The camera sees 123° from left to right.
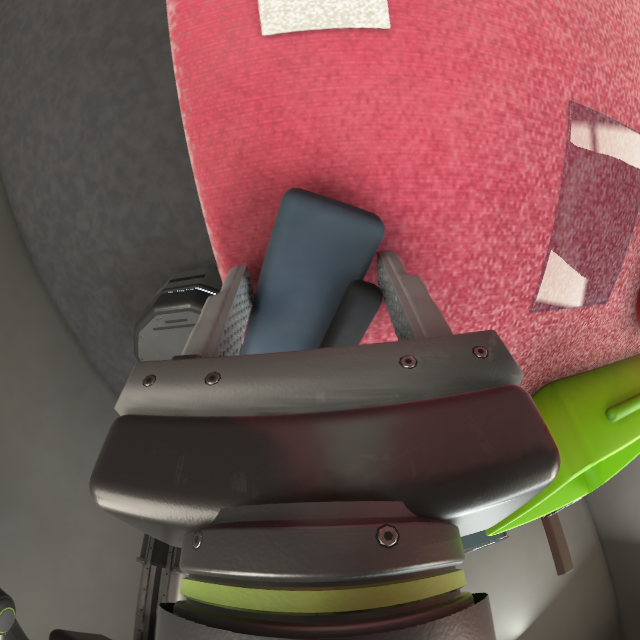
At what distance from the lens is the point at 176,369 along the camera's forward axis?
0.253 ft

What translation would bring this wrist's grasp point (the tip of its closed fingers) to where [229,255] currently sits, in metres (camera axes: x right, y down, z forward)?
(-0.049, -0.011, 0.002)

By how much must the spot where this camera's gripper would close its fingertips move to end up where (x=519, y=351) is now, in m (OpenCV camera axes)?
(0.181, 0.054, 0.061)

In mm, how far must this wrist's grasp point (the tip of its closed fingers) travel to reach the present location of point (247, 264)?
40

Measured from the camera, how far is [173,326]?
2.782ft

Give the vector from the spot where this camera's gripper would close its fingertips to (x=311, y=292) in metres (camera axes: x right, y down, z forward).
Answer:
(-0.001, 0.012, -0.016)

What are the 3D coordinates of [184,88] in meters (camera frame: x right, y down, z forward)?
(-0.067, -0.115, 0.105)

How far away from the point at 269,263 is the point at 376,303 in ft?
0.177

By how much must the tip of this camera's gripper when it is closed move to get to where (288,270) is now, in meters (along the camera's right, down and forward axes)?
(-0.011, 0.003, -0.024)

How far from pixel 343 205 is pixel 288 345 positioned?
82 mm

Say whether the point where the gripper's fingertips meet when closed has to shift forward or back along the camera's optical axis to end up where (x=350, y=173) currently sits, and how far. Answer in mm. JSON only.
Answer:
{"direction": "back", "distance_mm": 24}

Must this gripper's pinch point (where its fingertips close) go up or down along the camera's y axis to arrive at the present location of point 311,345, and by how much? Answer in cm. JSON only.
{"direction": "down", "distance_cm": 4.0}

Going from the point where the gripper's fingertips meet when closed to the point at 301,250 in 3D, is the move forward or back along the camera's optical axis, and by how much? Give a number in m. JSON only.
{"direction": "back", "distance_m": 0.030}

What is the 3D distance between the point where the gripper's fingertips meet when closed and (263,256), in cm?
3.1

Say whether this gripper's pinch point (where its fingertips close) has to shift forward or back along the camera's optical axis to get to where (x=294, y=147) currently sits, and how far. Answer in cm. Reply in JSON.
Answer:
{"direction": "back", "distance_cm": 3.3}

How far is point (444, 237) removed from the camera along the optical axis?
16.0cm

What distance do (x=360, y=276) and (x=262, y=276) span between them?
0.048 metres

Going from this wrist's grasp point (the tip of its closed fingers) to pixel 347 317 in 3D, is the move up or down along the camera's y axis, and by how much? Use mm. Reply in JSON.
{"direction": "down", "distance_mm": 25}

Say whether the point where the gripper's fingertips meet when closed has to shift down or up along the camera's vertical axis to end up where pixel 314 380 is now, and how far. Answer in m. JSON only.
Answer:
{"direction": "down", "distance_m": 0.040}

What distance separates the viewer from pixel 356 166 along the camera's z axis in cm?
13.6
